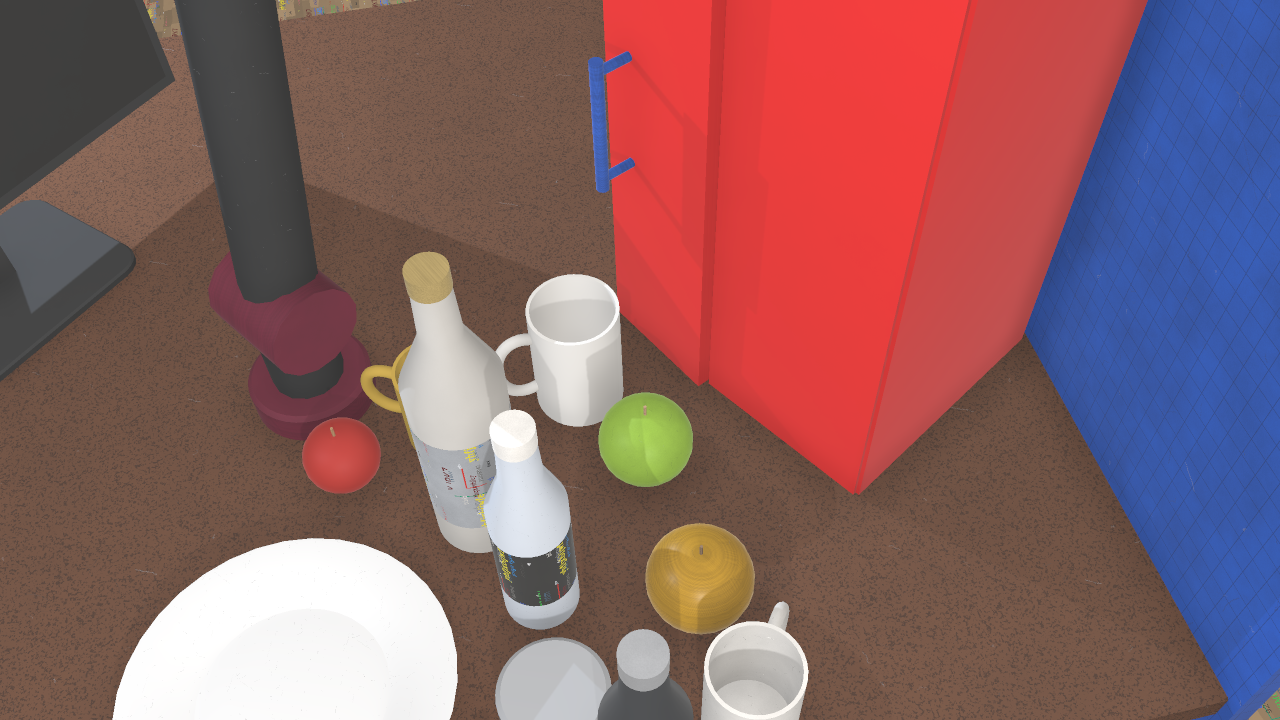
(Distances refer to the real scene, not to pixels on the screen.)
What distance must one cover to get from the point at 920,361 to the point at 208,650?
59.1cm

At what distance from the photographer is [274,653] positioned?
0.91 m

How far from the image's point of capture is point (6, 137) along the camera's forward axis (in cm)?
107.7

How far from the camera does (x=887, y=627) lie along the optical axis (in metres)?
0.92

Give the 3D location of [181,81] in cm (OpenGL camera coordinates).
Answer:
(-52.5, 31.9, -135.4)

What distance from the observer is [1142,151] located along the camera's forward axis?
2.823ft

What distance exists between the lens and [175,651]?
905 millimetres

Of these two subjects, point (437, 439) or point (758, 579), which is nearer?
point (437, 439)

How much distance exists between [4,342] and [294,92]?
1.383 feet

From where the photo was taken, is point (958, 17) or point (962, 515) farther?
point (962, 515)

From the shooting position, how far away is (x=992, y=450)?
40.23 inches

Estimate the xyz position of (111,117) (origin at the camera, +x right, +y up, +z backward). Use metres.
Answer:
(-0.522, 0.240, -1.169)

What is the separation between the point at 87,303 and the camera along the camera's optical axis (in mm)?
1135

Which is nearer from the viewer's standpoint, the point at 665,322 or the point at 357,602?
the point at 357,602

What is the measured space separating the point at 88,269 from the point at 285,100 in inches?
17.81

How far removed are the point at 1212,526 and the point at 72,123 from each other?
41.58 inches

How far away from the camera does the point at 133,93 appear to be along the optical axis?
1179 mm
